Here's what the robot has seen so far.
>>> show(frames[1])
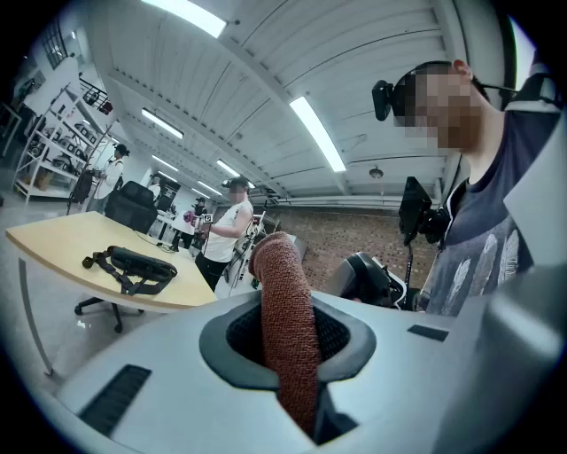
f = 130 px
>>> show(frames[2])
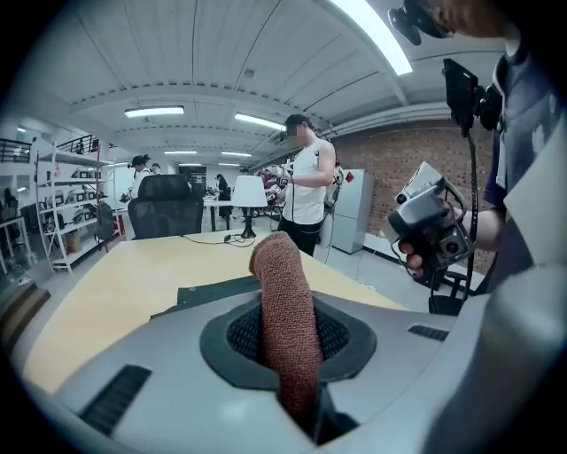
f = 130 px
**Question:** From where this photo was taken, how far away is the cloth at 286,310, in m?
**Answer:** Roughly 0.07 meters.

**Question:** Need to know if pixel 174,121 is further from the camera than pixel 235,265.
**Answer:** Yes.

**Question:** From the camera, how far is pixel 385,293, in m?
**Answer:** Roughly 1.31 meters.

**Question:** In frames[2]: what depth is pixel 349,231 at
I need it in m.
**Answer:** Roughly 2.28 meters.

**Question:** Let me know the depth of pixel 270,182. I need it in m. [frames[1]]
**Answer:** Roughly 3.58 meters.

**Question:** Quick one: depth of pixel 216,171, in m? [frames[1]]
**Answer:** Roughly 4.31 meters.

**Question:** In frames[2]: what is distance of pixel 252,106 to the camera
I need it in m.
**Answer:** Roughly 2.00 meters.

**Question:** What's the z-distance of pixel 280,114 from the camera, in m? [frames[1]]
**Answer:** Roughly 1.64 meters.

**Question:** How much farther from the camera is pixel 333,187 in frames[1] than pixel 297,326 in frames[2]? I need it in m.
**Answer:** 2.89 meters.

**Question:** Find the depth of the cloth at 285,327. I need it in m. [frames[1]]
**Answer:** Roughly 0.07 meters.

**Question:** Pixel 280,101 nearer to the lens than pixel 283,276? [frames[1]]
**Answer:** No.

